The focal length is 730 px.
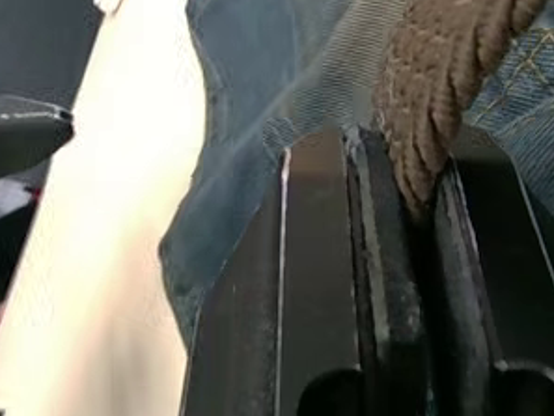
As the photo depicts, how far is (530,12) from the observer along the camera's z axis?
2.43 inches

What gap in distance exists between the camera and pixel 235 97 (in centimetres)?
32.3

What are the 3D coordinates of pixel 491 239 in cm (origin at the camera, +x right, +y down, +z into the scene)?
(1.9, 0.3, 6.5)

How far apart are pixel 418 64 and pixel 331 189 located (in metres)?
0.015

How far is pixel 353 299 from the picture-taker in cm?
6.3

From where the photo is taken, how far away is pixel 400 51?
7.6 centimetres

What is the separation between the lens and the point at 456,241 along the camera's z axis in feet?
0.216

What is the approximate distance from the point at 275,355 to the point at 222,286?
0.44 inches

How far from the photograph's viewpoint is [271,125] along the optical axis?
0.245 m

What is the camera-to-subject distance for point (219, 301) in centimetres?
6.9

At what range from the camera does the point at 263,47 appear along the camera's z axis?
12.43 inches

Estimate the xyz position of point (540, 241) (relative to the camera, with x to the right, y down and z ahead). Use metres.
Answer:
(0.024, 0.003, 0.066)

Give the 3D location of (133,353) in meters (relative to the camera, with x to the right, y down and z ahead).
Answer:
(-0.065, 0.065, 0.353)

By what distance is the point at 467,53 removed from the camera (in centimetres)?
6.6

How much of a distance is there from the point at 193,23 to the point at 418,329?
0.370 meters
